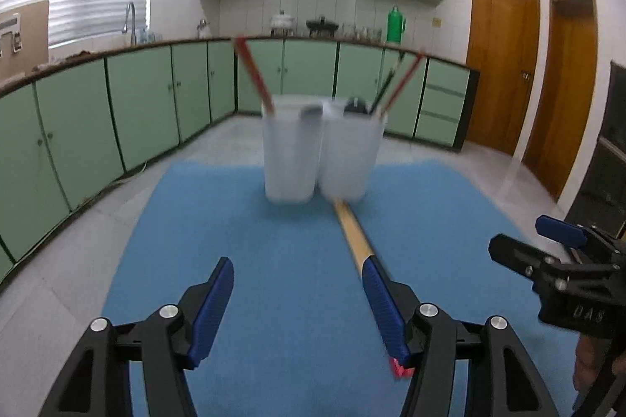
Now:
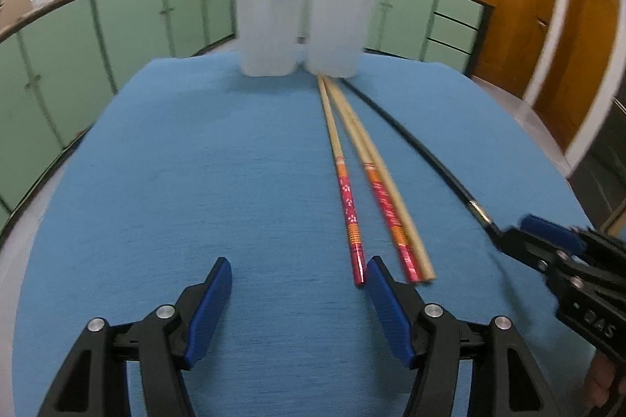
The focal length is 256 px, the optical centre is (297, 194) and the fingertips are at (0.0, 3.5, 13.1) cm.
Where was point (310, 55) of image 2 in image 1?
[326, 183]
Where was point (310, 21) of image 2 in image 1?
[328, 155]
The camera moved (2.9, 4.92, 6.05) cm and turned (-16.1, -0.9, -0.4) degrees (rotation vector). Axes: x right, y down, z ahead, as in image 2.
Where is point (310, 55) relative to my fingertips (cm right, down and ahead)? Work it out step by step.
Same point in image 1: (326, 183)
Lens distortion: too large to triangulate
Depth by eye ≈ 25.8 cm
Right of the camera ≈ 1.4 cm
Down from the camera ≈ -15.6 cm
Offset = (right, down, depth) − fingertips = (1.4, -15.6, 25.8) − (0.0, 3.5, 13.1) = (1.4, -19.1, 12.7) cm
If I closed now, would that point be between the fingertips? no
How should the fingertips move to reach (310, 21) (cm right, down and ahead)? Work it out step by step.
Same point in image 1: (328, 155)
Lens distortion: too large to triangulate
Depth by eye ≈ 22.3 cm
Right of the camera ≈ 1.3 cm
Down from the camera ≈ -18.1 cm
Offset = (right, down, depth) − fingertips = (1.3, -18.1, 22.3) − (0.0, 3.5, 13.1) = (1.3, -21.6, 9.2) cm
If I closed now, would that point be between the fingertips? no
